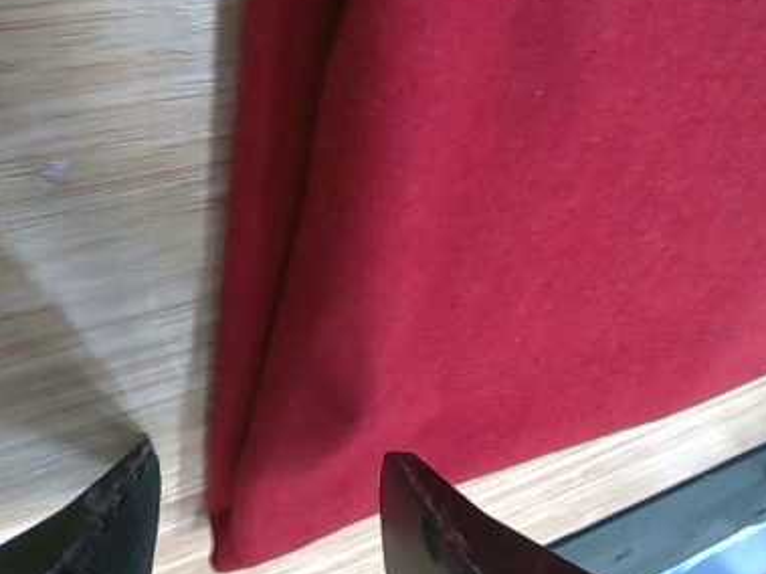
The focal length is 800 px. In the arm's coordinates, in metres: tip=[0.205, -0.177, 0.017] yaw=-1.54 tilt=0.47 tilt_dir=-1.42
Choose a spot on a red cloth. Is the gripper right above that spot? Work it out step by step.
Red cloth: pixel (597, 160)
Where the gripper would land: (273, 459)
Offset right in the image ≈ 0.057 m
Offset up in the image ≈ 0.051 m
Image right, in the arm's axes = (cos(yaw), sin(yaw)) = (cos(-1.54), sin(-1.54)) = (0.031, -1.000)
Image up, in the arm's axes = (-sin(yaw), cos(yaw)) = (1.000, 0.031)
Move = offset right × image right + offset up × image up = 0.057 × (0.031, -1.000) + 0.051 × (1.000, 0.031) = (0.053, -0.055) m
New position = tip + move = (0.205, -0.177) + (0.053, -0.055) = (0.258, -0.232) m
Distance to move = √(0.053² + (-0.055)²) = 0.076 m
Lined up (within 0.02 m)? 0.076 ≥ 0.02, so no
